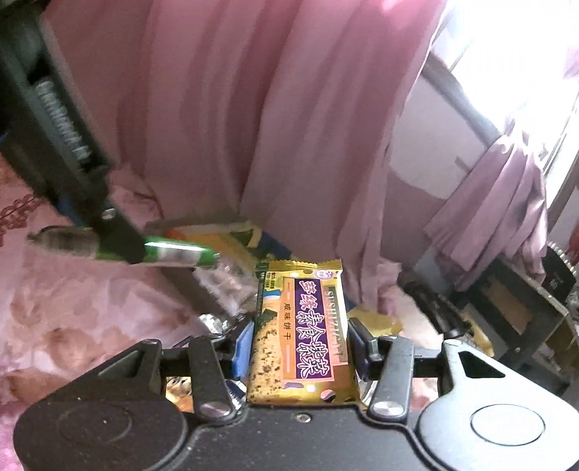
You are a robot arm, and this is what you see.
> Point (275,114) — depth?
~51.1 centimetres
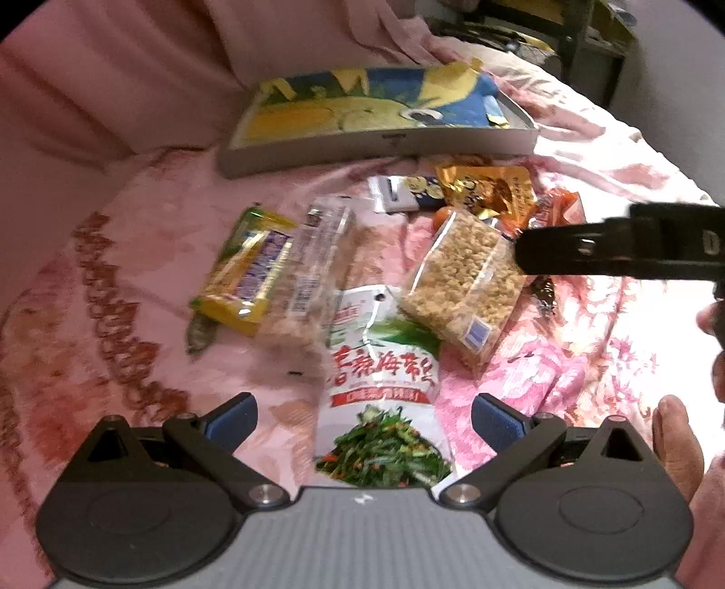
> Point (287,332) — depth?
~19.7 centimetres
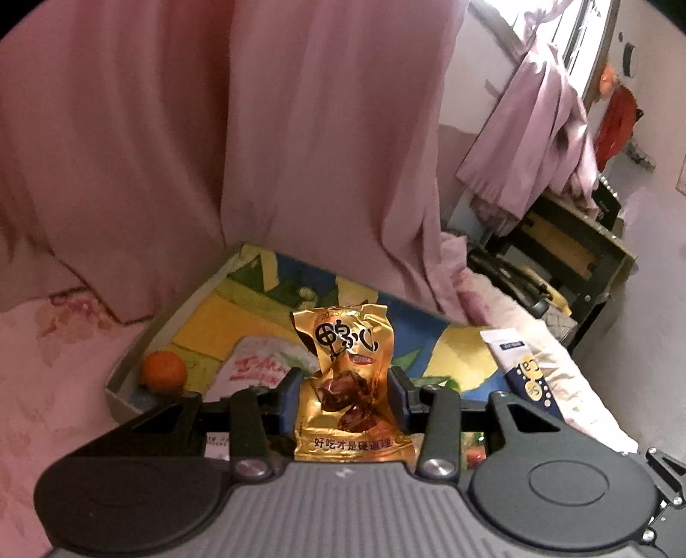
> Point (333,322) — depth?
~17.2 centimetres
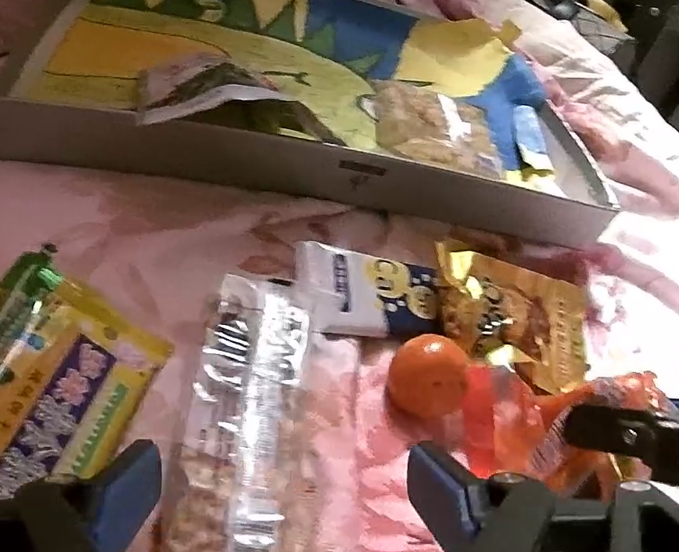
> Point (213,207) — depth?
~26.4 centimetres
